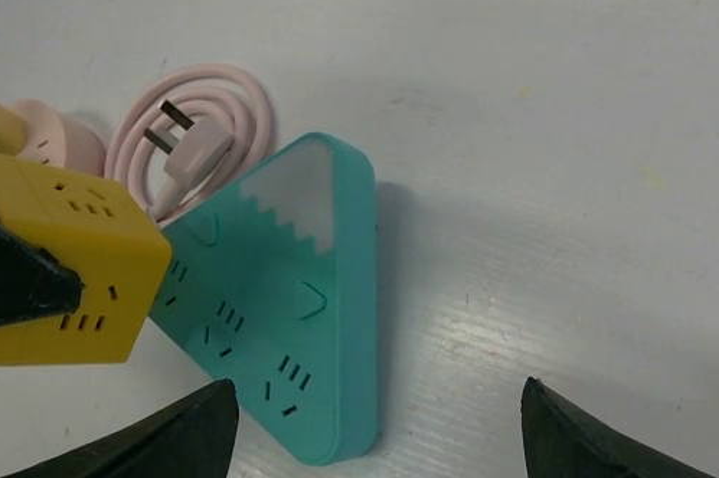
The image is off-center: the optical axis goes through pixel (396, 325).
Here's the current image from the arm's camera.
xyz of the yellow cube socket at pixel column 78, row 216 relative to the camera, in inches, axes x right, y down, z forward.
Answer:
(-4.4, -1.5, 7.8)
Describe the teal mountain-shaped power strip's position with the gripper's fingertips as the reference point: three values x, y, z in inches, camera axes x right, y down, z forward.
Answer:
(-1.9, -1.3, 3.4)
